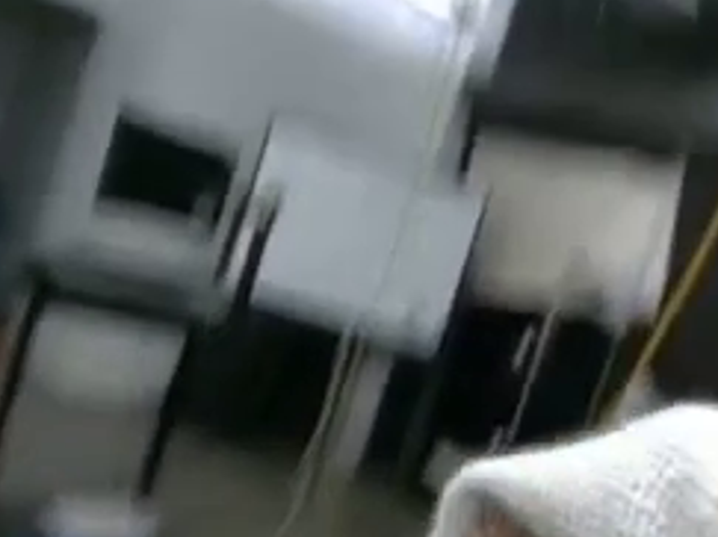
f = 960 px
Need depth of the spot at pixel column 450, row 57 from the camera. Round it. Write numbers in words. four hundred seventy-nine centimetres
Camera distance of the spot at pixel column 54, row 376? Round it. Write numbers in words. four hundred thirty-two centimetres
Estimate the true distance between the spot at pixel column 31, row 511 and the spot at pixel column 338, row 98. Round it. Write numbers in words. two hundred twenty centimetres
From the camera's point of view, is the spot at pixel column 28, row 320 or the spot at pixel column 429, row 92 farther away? the spot at pixel column 429, row 92
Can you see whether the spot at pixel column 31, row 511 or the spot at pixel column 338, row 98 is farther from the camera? the spot at pixel column 338, row 98
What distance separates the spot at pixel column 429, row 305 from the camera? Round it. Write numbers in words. four hundred seventy-seven centimetres
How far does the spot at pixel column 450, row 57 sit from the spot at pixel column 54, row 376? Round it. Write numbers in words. two hundred thirty-one centimetres
